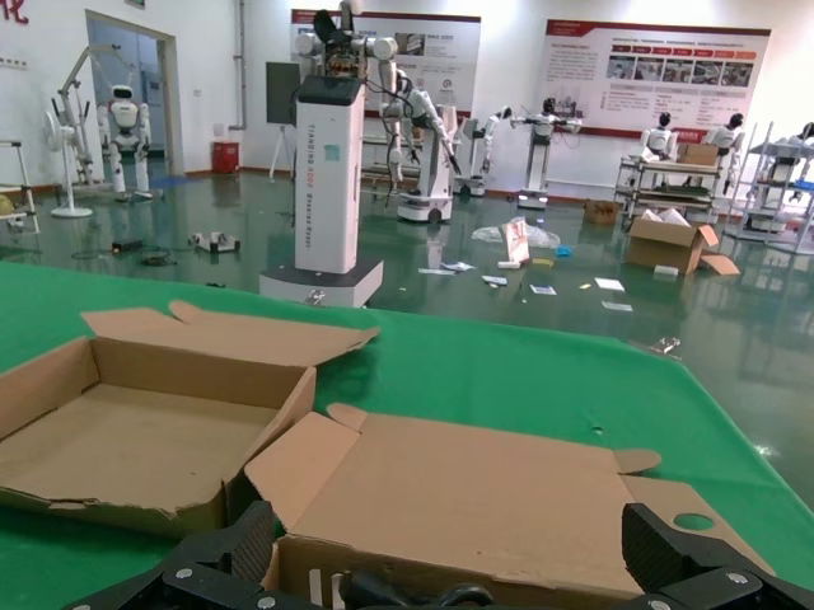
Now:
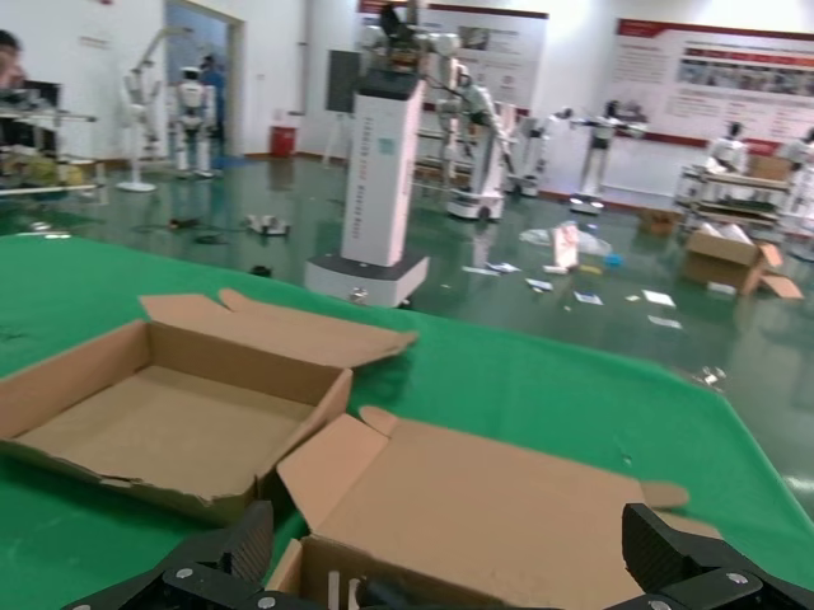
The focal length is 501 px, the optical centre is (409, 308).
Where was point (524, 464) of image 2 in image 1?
[499, 445]
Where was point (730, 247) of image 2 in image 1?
[671, 230]
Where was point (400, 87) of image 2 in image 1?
[341, 92]
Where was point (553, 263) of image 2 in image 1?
[507, 259]
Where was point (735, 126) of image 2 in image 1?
[665, 116]
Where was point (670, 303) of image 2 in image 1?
[621, 288]
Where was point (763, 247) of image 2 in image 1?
[701, 228]
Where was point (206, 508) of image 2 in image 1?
[170, 522]
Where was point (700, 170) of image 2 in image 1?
[636, 160]
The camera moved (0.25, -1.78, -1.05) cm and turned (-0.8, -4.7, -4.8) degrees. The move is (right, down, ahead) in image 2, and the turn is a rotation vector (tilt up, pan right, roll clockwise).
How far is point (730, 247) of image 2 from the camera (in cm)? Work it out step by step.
In image 1: (671, 230)
Lens distortion: small
With the camera's turn undone = (671, 230) rotated by (0.8, 4.7, 4.8) degrees = (733, 244)
Disparity in x = 733 - 730 = 3 px, too small to triangulate
Estimated depth ~ 422.9 cm
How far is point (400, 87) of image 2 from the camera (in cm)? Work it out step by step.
In image 1: (341, 92)
Lens distortion: small
With the camera's turn undone = (341, 92) rotated by (0.8, 4.7, 4.8) degrees = (401, 82)
Disparity in y = 82 - 87 = -5 px, too small to triangulate
Estimated depth ~ 244.9 cm
